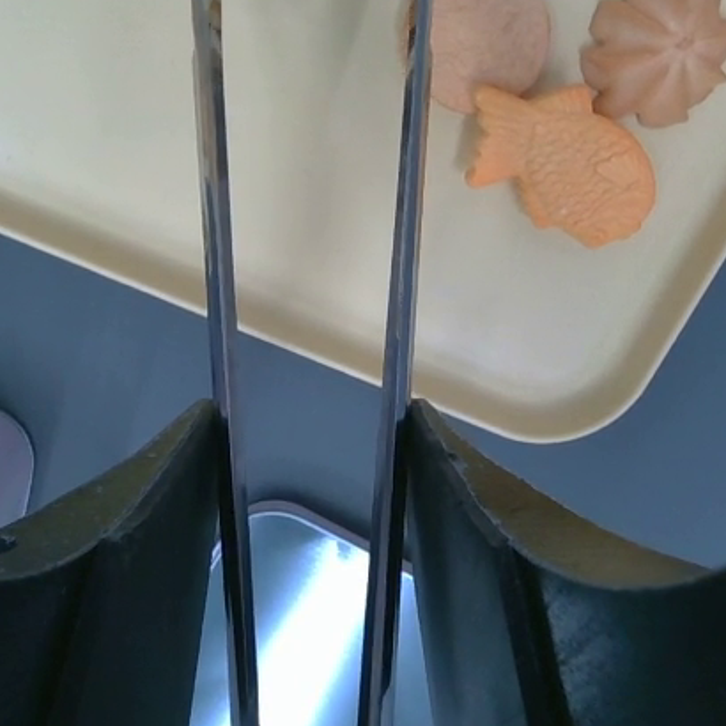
Relative to the end effector, the tray seen at 20,101 falls on the left.
By my estimate, the tray seen at 20,101 is 21 cm from the camera.
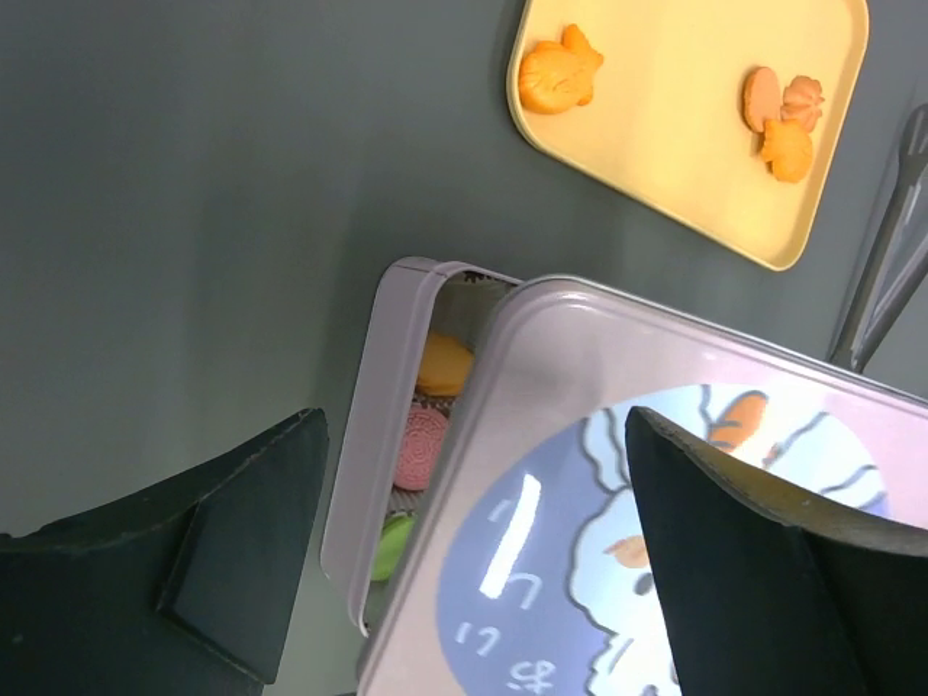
Relative to the end effector, the yellow tray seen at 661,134 falls on the right.
By my estimate, the pink cookie is 29 cm from the camera.
